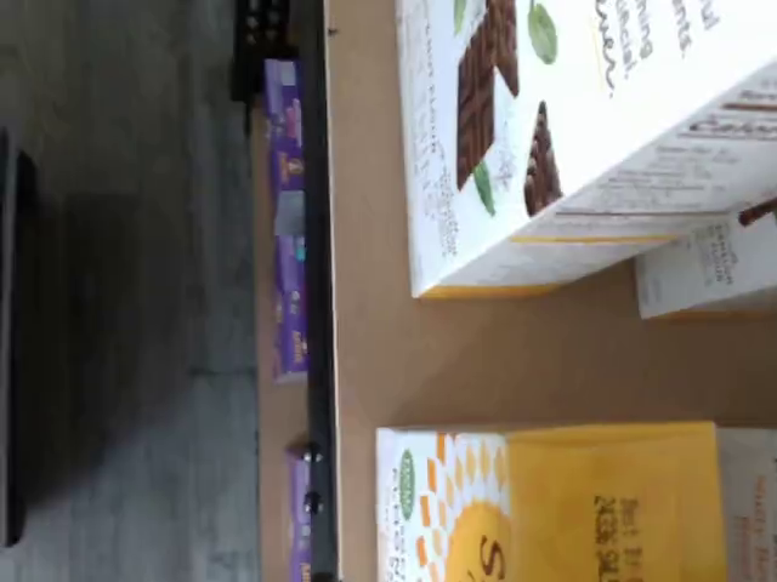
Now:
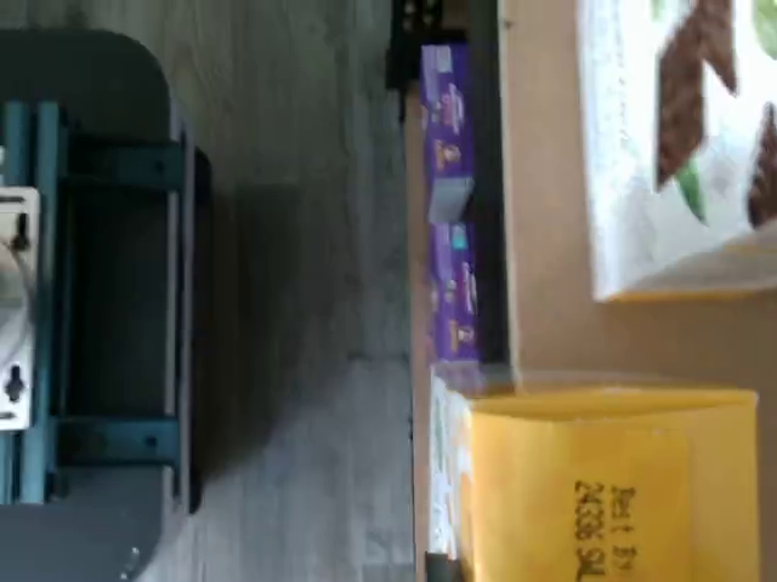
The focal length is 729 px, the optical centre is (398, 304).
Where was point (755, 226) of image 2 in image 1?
[531, 215]
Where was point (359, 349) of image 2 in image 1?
[203, 365]
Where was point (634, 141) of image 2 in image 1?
[441, 144]
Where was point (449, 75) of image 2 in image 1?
[293, 90]
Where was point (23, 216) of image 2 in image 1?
out of view
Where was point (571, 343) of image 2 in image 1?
[392, 338]
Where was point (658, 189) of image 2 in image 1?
[459, 187]
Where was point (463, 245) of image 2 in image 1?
[303, 257]
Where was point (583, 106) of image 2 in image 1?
[402, 113]
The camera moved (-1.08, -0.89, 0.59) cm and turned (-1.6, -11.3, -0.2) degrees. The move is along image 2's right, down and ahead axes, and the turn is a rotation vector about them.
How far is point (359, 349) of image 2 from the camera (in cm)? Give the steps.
Same point in image 1: (203, 365)
Lens distortion: small
Without the rotation = (203, 365) rotated by (1.6, 11.3, 0.2) degrees = (351, 342)
Disparity in x = 351 - 359 = -8 px, too small to triangulate
Estimated depth ~ 100.3 cm
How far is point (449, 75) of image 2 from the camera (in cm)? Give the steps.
Same point in image 1: (293, 90)
Lens distortion: small
Without the rotation = (293, 90) rotated by (1.6, 11.3, 0.2) degrees = (438, 70)
Disparity in x = 438 - 449 = -11 px
Pixels from centre = 438 - 398 = 40 px
Depth = (focal length * move right - pixels from centre * move ahead) / disparity = (729 * (-1.08) - 40 * 0.59) / (-11) = (-787.32 - 23.6) / (-11) = -810.92 / (-11) = 73.7 cm
